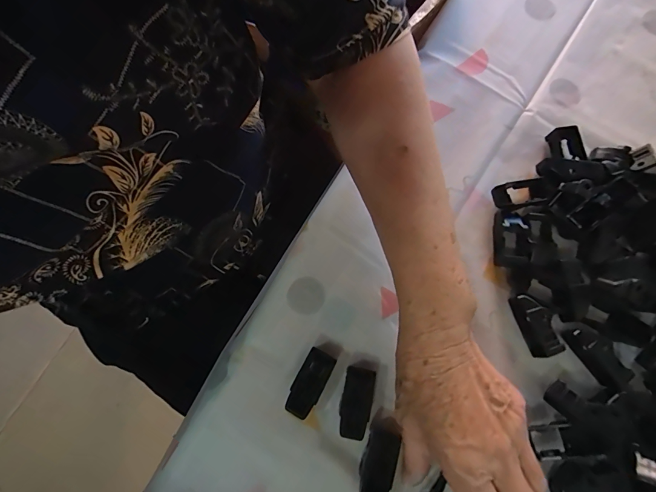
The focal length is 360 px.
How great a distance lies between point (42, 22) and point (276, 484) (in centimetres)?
31.3

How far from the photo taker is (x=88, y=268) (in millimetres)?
266

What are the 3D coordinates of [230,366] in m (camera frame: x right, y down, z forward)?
(-0.081, 0.101, 0.302)

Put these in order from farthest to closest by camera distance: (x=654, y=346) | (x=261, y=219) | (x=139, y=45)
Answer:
(x=261, y=219), (x=654, y=346), (x=139, y=45)

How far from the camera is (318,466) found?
27.4 centimetres

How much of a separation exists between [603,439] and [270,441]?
0.786ft

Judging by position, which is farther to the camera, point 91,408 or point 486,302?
point 91,408

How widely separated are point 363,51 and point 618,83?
0.965 ft

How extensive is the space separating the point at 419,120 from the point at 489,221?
132mm

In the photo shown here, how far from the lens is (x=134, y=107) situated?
0.700ft

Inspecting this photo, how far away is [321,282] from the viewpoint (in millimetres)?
305

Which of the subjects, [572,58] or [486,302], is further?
[572,58]

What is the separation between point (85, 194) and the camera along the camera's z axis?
0.233m

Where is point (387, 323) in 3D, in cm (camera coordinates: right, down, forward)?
(5.0, 6.5, 30.4)

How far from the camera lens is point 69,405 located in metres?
0.812

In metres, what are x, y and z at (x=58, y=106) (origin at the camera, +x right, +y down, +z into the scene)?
(-0.135, -0.070, 0.180)

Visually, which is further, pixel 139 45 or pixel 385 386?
pixel 385 386

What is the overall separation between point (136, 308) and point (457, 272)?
29.8 cm

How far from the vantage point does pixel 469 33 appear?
14.55 inches

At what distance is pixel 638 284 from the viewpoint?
0.274 meters

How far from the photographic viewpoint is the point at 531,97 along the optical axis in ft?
1.145

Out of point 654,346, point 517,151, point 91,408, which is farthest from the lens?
point 91,408

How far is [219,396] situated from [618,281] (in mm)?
320
